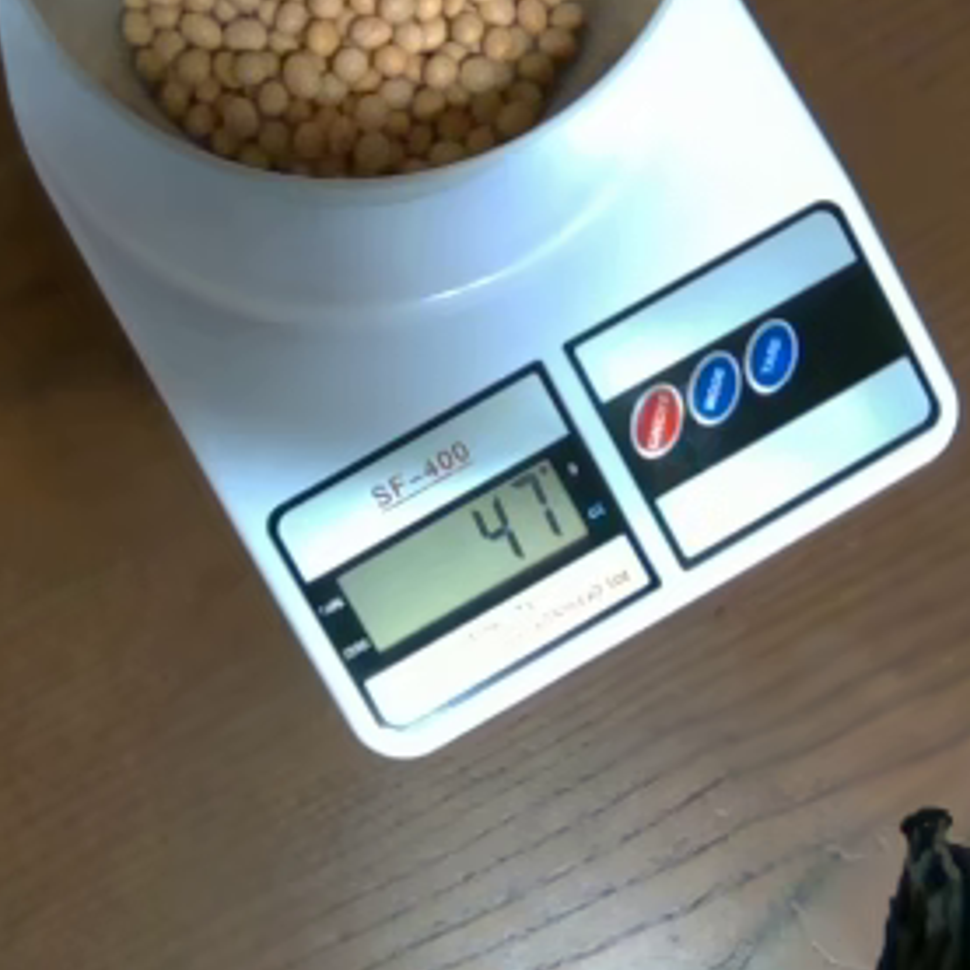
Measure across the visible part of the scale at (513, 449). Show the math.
Actual size ≈ 15.1 cm
Edges: (160, 387), (768, 47)
Apparent size = √((768 − 160)² + (387 − 47)²) = 697 px
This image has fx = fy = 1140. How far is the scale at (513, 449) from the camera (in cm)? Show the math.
Depth = focal length × actual size / apparent size = 1140 × 15.1 / 697 = 24.7 cm
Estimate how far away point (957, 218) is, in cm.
26.8
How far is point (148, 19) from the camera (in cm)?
22.0
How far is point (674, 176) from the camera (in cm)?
24.5
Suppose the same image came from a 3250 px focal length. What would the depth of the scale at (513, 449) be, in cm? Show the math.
Depth = focal length × actual size / apparent size = 3250 × 15.1 / 697 = 70.4 cm
